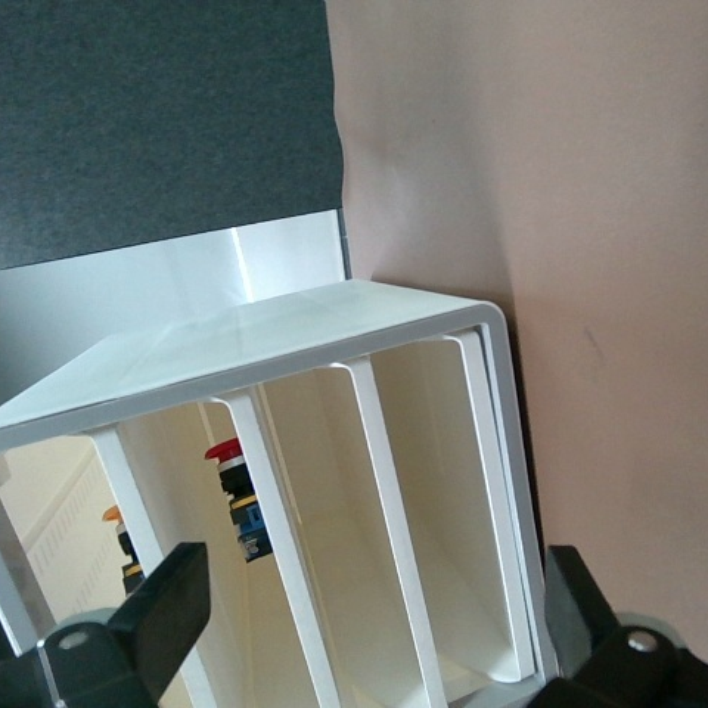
| distance camera to the drawer fronts at 394,531 (cm) | 34.1 |
